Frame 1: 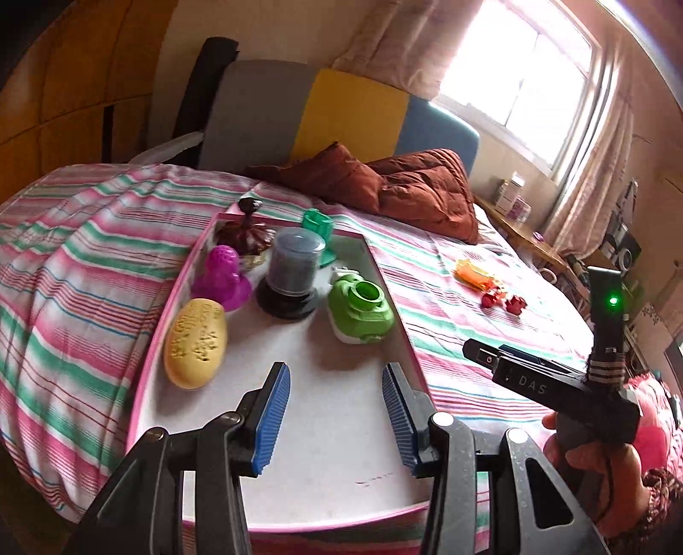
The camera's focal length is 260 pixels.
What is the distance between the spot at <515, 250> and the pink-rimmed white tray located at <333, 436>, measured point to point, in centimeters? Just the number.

114.0

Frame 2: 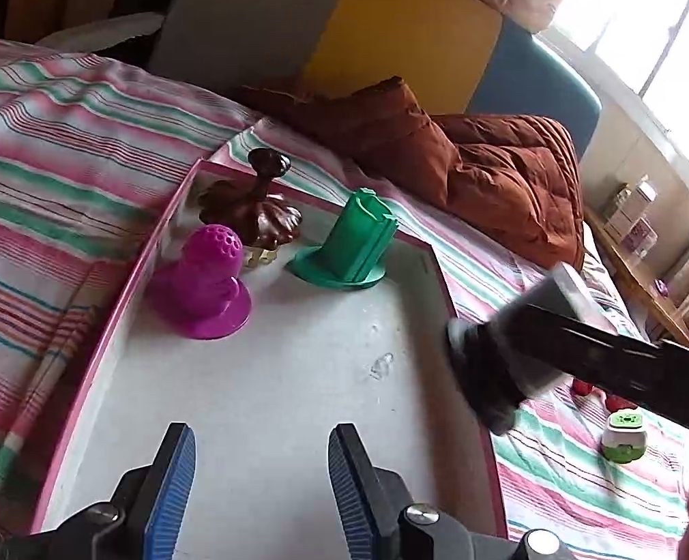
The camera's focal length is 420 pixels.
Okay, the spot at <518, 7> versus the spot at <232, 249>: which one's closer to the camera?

spot at <232, 249>

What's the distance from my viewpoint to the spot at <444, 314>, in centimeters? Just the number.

27.6

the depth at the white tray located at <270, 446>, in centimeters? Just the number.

17.2

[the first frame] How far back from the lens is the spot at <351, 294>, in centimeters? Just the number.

21.2

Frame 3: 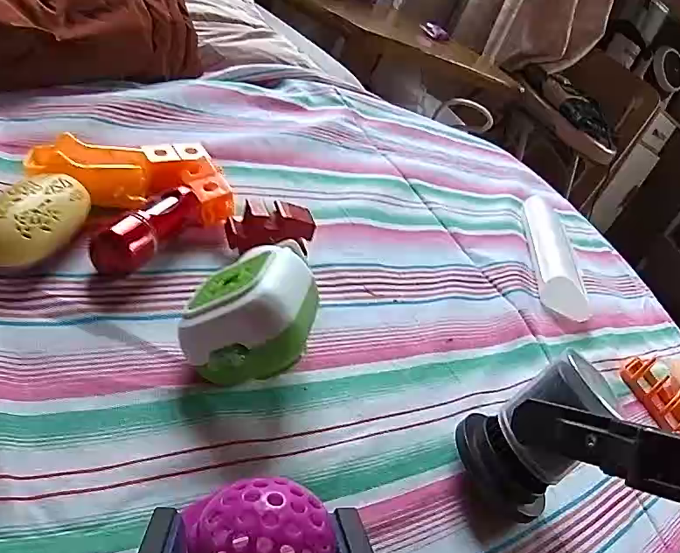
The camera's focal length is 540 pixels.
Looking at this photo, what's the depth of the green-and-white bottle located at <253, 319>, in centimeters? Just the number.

18.9

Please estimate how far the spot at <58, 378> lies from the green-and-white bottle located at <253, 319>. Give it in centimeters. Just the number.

7.9

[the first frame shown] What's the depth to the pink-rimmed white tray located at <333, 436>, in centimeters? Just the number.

16.0

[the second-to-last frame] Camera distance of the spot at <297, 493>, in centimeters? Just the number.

16.2

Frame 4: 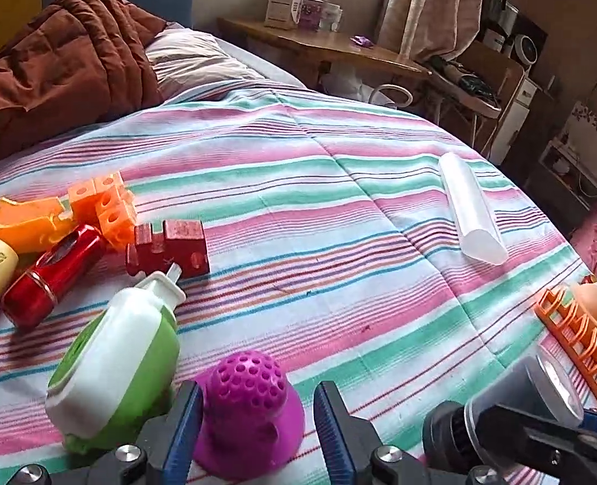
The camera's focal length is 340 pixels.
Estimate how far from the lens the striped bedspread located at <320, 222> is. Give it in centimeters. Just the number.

24.8

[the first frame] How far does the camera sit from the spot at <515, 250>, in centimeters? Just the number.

93.4

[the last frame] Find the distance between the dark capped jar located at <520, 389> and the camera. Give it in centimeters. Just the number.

9.9

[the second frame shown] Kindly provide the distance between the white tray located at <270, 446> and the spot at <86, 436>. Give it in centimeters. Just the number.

7.9

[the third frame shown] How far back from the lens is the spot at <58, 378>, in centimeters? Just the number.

18.2

